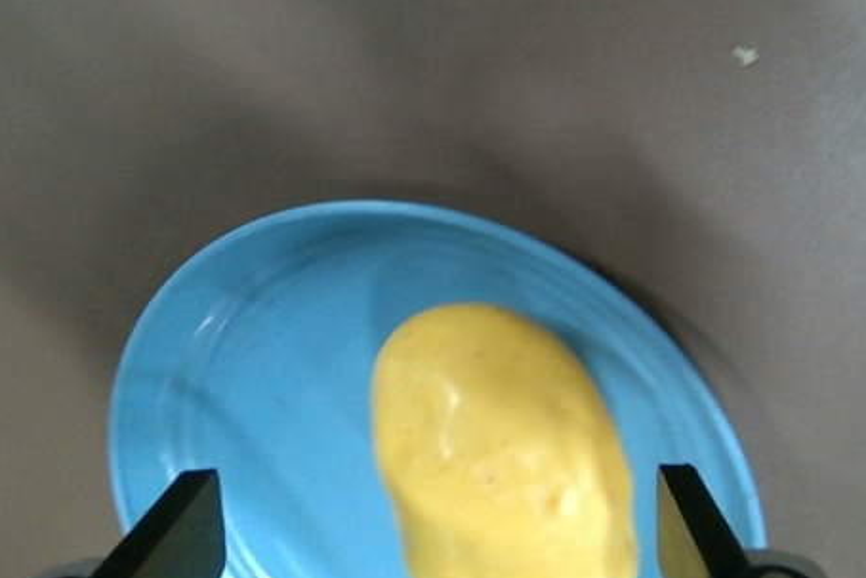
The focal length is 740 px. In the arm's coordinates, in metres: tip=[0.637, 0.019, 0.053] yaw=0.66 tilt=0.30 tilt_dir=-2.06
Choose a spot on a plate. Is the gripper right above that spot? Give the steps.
Plate: at (248, 353)
Spot straight below the gripper: (446, 471)
Error right in the picture ≈ -0.078 m
Error up in the picture ≈ 0.002 m
Picture right, in the arm's axes = (cos(yaw), sin(yaw)) = (cos(0.66), sin(0.66)) = (0.790, 0.613)
Picture up, in the arm's axes = (-sin(yaw), cos(yaw)) = (-0.613, 0.790)
Move = error right × picture right + error up × picture up = -0.078 × (0.790, 0.613) + 0.002 × (-0.613, 0.790) = (-0.063, -0.046) m
Target = tip + move = (0.637, 0.019) + (-0.063, -0.046) = (0.574, -0.027) m
Length of the move = √((-0.063)² + (-0.046)²) = 0.078 m
Lined up (within 0.02 m)? 0.078 ≥ 0.02, so no
